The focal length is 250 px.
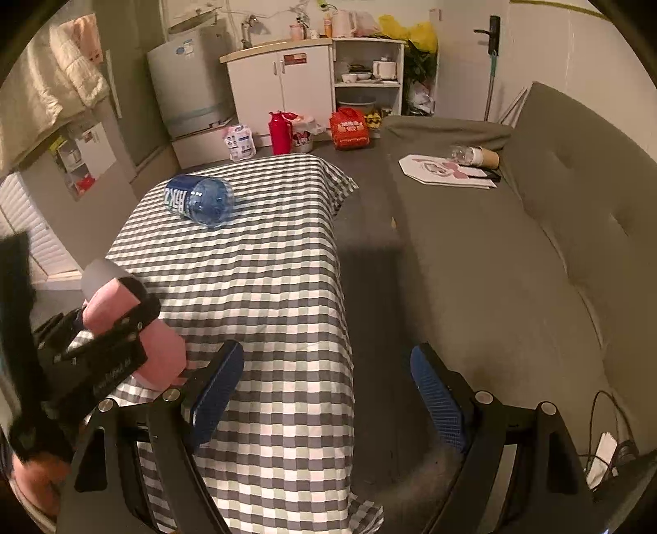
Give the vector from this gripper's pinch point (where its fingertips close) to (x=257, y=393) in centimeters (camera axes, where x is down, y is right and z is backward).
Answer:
(6.5, -6.2, -6.7)

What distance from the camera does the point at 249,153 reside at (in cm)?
162.1

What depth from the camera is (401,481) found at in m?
0.452

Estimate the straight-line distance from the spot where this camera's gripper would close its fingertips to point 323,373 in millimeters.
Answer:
90

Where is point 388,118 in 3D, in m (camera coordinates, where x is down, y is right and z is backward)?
(-0.598, 0.226, -0.811)

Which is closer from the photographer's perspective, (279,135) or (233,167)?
(233,167)

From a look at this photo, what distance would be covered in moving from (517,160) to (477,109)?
2.114 ft

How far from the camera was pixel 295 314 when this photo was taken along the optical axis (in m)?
0.245

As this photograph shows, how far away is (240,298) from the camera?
258 millimetres

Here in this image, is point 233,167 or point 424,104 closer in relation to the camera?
point 233,167

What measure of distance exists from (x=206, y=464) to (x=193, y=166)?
6.910ft

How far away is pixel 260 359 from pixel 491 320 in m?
0.455

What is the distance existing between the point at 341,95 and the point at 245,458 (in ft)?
6.774

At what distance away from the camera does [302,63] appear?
1.234 meters

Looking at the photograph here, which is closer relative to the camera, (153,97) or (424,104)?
(153,97)

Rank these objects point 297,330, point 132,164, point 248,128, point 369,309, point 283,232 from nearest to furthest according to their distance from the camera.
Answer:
1. point 297,330
2. point 283,232
3. point 369,309
4. point 132,164
5. point 248,128

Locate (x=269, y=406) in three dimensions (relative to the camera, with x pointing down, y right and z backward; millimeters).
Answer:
(109, -49, -188)

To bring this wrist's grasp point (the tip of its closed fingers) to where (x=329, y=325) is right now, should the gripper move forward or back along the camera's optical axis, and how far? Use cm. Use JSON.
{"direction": "forward", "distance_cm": 10.7}

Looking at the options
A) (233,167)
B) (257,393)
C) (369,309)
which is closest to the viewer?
(257,393)

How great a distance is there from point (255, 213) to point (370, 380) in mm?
530

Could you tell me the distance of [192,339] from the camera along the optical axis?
23.2cm

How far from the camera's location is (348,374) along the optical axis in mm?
218

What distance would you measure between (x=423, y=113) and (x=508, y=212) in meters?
1.533

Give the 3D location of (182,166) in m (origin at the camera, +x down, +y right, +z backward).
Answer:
(-0.898, -1.201, -1.681)

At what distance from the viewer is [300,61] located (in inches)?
48.27

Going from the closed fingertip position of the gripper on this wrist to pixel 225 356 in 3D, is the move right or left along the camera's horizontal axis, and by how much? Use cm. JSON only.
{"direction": "left", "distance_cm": 4.3}

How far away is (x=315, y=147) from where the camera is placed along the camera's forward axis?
165.4cm
